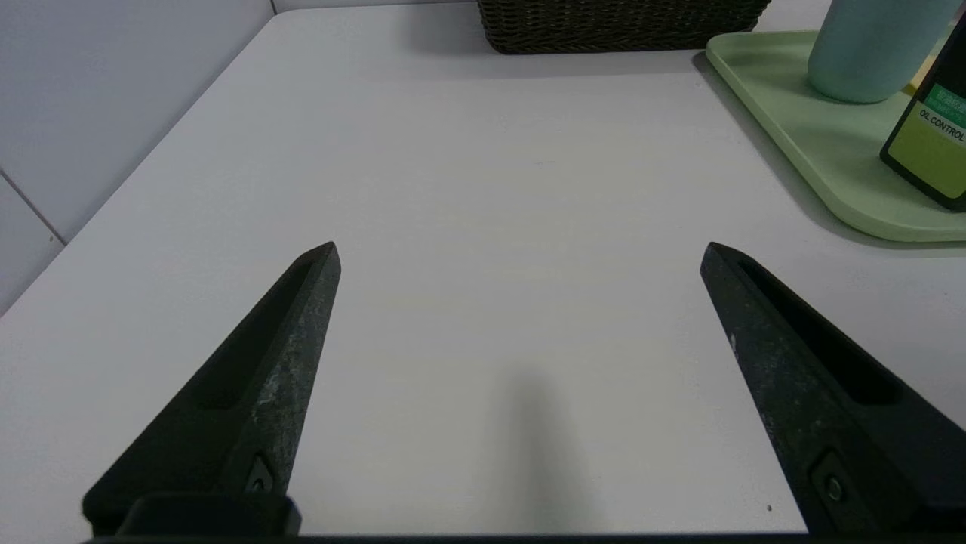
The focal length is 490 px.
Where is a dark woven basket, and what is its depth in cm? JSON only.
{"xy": [531, 25], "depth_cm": 40.6}
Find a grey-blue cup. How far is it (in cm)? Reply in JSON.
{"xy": [880, 35], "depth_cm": 31.3}
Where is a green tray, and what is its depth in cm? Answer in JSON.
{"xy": [830, 134], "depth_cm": 32.0}
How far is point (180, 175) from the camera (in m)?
0.321
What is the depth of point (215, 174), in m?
0.321
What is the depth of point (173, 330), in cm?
23.1
